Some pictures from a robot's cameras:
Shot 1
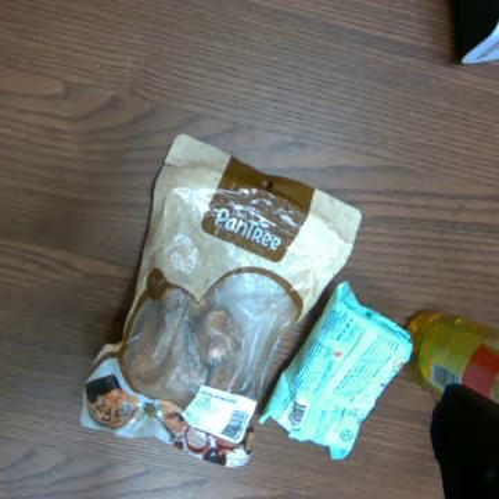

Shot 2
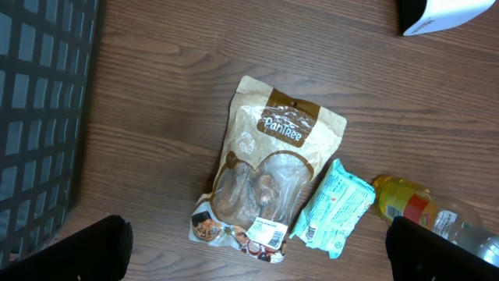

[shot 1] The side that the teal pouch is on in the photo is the right.
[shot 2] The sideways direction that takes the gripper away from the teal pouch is left.
